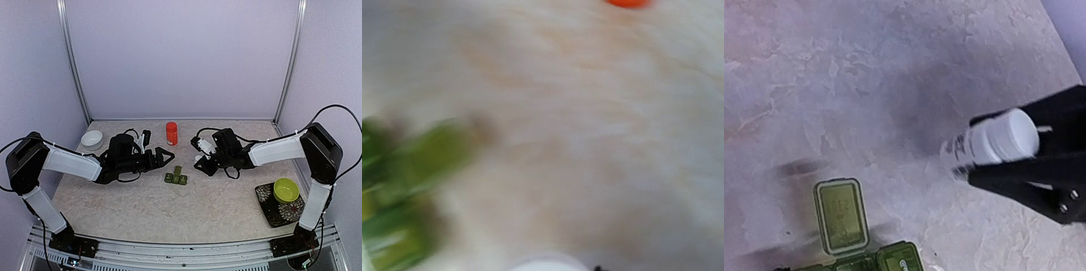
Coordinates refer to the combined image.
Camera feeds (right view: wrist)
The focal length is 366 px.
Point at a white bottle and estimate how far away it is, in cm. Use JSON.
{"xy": [995, 140], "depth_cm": 21.0}
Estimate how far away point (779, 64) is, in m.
0.223
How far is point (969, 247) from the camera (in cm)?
27.6
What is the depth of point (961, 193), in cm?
29.6
